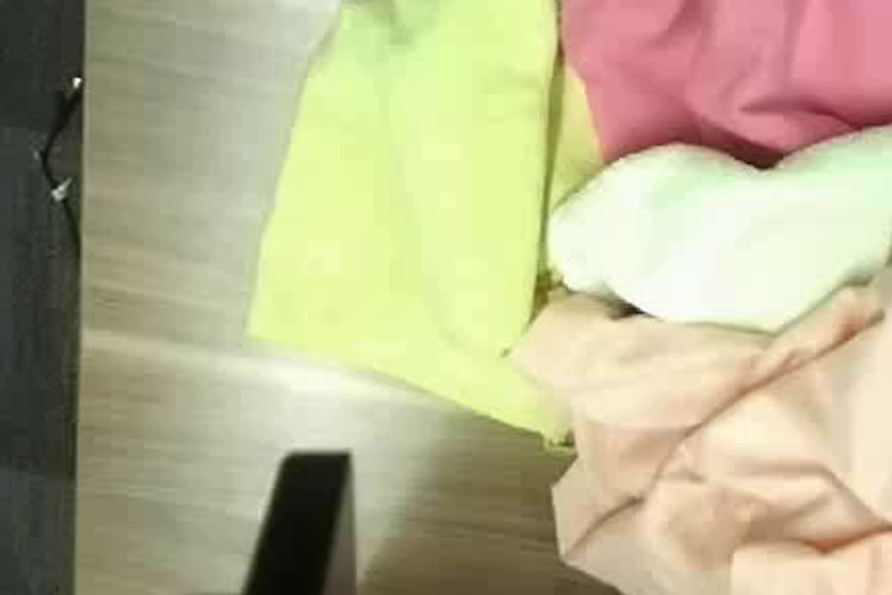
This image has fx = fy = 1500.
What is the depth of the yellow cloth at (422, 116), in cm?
62.5
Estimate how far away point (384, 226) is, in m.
0.642
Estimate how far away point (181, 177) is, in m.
0.664
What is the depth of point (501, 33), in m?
0.574
